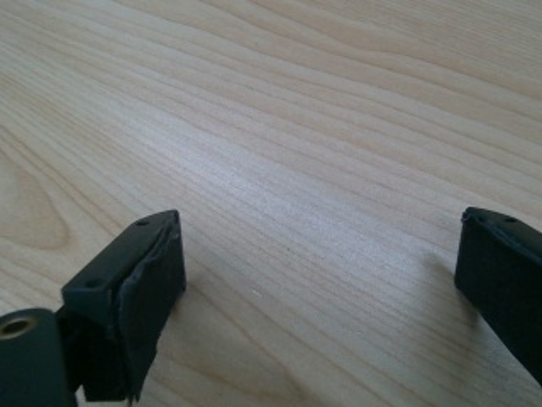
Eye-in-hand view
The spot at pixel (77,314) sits 6.2 cm from the camera.
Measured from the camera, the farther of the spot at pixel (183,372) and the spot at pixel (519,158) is the spot at pixel (519,158).
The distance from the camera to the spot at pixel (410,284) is 10.6 cm.
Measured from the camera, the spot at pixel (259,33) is 15.9 cm away.
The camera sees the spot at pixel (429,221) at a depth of 11.4 cm.
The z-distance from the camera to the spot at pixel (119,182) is 12.6 cm.
